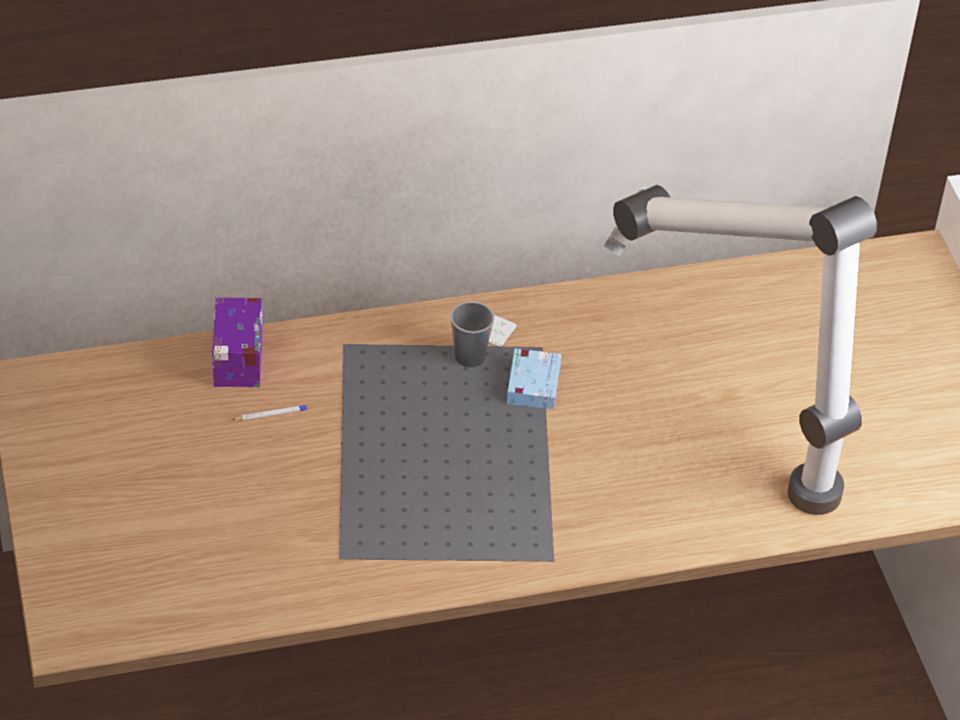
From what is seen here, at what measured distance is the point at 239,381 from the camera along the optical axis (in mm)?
3826

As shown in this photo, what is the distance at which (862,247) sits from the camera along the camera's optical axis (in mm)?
4104

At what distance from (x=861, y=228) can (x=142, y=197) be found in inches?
48.21

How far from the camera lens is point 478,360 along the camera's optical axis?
3.875 metres

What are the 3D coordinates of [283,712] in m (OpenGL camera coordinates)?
(-0.332, -0.596, -4.365)

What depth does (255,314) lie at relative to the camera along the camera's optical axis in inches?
151.06

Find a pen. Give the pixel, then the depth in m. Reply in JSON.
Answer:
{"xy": [272, 413], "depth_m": 3.794}

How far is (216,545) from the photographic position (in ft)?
11.900

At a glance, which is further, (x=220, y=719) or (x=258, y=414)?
(x=220, y=719)

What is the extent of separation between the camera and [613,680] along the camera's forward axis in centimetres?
444.2

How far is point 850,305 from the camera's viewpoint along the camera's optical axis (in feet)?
11.383

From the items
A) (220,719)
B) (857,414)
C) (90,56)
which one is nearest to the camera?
(857,414)

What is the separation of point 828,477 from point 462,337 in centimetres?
57.9

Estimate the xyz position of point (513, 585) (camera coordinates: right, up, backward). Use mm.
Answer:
(47, -314, -3602)

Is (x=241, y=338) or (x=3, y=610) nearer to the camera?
(x=241, y=338)

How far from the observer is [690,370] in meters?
3.902

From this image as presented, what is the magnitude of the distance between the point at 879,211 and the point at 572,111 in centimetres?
133.9

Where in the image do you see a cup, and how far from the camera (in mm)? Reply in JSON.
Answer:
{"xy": [471, 332], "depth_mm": 3816}

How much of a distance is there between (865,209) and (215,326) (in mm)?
1003
